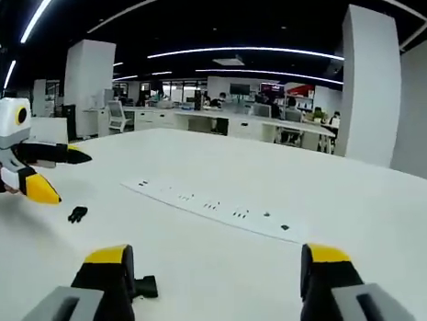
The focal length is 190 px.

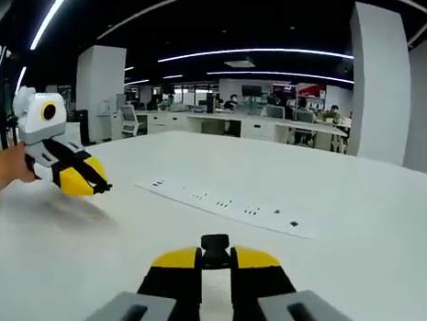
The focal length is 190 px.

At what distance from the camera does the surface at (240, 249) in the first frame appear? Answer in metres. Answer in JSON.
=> {"result_m": 0.182}
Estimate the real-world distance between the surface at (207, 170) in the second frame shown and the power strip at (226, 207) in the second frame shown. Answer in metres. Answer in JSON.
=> {"result_m": 0.167}
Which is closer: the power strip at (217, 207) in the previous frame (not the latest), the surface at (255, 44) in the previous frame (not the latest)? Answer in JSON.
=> {"result": "power strip at (217, 207) in the previous frame (not the latest)"}
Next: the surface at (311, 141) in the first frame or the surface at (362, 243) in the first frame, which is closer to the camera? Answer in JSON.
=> {"result": "surface at (362, 243) in the first frame"}
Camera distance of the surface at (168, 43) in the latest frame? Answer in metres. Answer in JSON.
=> {"result_m": 4.270}
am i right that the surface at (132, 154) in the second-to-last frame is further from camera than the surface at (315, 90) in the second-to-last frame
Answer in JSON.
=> {"result": false}
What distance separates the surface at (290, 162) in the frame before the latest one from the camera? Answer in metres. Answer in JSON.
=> {"result_m": 0.509}
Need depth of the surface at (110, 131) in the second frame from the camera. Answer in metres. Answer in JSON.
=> {"result_m": 3.796}
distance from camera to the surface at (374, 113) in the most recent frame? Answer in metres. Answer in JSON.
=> {"result_m": 1.586}
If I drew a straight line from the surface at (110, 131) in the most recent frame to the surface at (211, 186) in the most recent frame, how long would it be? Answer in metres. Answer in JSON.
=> {"result_m": 4.186}
